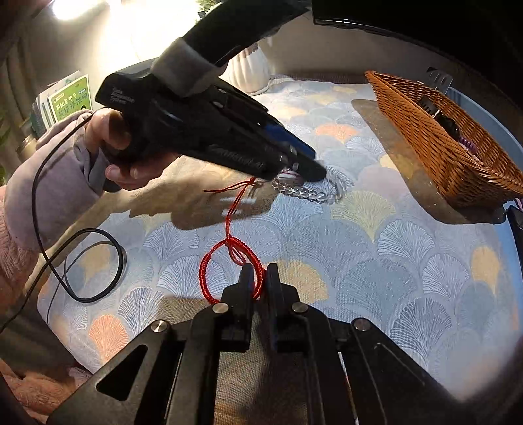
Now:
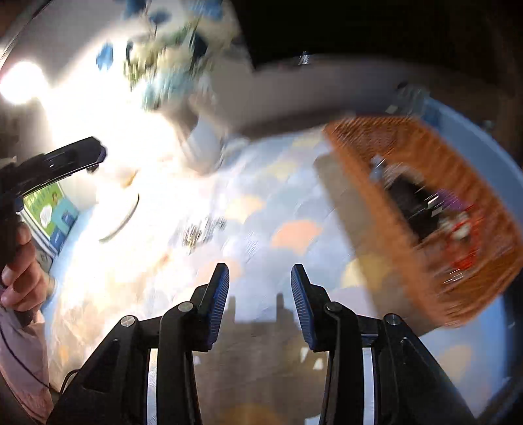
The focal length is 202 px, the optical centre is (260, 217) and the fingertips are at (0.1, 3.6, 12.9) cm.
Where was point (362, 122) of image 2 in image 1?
[396, 77]
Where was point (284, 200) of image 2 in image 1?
[325, 113]
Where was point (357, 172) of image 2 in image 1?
[397, 97]
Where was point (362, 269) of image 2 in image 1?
[393, 161]
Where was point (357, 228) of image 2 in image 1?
[387, 139]
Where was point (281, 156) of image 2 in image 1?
[323, 92]
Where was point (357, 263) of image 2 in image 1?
[389, 157]
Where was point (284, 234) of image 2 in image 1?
[326, 129]
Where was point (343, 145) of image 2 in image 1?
[382, 82]
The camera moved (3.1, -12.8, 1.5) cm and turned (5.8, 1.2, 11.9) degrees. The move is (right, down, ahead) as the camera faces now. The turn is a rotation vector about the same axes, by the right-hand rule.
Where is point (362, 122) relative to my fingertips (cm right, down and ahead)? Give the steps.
In image 1: (396, 77)
Lens distortion: too large to triangulate
Depth: about 25.1 cm
Right of the camera: about 15.5 cm
Down from the camera: about -14.4 cm
From the fingertips = (right, down, depth) - fingertips = (15.5, -14.4, 25.1) - (0.1, 3.6, 12.9) = (15.4, -18.0, 12.2) cm
Between the fingers? no
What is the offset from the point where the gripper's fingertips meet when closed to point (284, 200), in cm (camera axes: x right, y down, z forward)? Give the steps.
In image 1: (325, 113)
Lens distortion: too large to triangulate
Depth: about 27.8 cm
Right of the camera = (x - centre x) * depth / focal length = (284 - 260) * 27.8 / 202 = 3.3 cm
Down from the camera = (y - centre y) * depth / focal length = (200 - 217) * 27.8 / 202 = -2.3 cm
From the fingertips = (right, down, depth) - fingertips = (3.3, -2.3, 27.8) - (0.1, 3.6, 12.9) = (3.2, -5.9, 14.9) cm
Between the fingers? no
